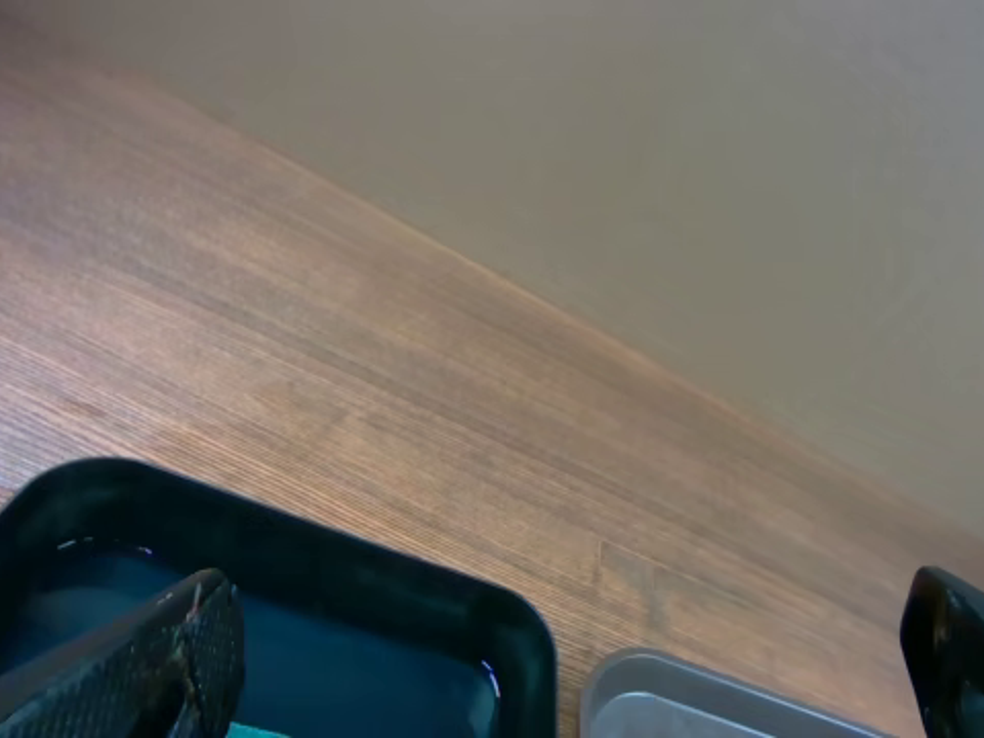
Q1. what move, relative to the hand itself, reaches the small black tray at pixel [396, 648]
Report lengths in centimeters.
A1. left 7.0 / down 14.5 / forward 11.9

